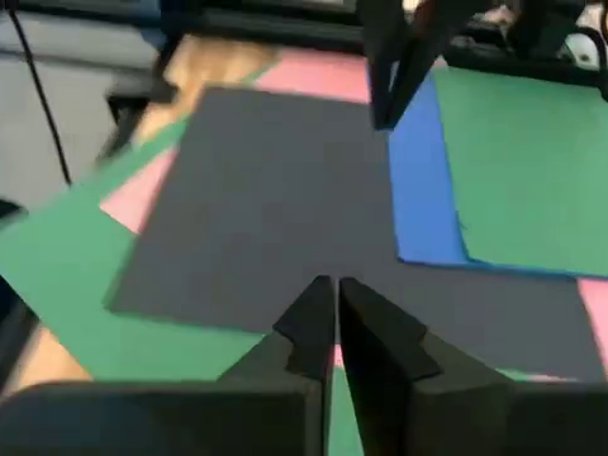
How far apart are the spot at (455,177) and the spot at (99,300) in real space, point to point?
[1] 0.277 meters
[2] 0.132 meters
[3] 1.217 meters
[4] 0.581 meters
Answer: 1
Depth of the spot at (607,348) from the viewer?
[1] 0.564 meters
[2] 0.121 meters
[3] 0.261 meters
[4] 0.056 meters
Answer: 3
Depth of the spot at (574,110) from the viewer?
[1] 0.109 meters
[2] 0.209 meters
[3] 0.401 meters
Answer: 3
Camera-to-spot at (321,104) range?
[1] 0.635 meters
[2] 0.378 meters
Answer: 2
